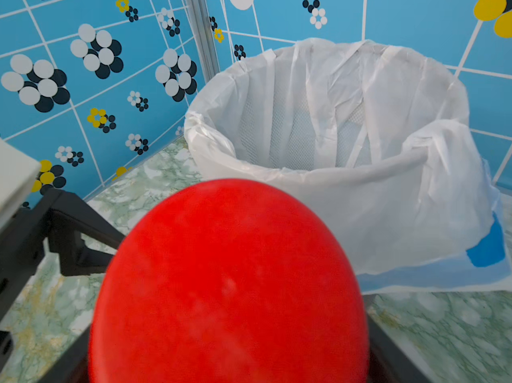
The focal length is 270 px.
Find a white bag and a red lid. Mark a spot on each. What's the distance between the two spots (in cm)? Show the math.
White bag: pixel (340, 123), depth ≈ 35.9 cm
Red lid: pixel (228, 313), depth ≈ 6.3 cm
Difference across the image ≈ 17.2 cm
Depth difference = 35.9 − 6.3 = 29.6 cm
Total distance = √(difference across the image² + depth difference²) = √(17.2² + 29.6²) = 34.2 cm
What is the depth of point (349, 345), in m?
0.061
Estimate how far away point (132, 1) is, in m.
0.629
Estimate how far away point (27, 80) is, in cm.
53.4
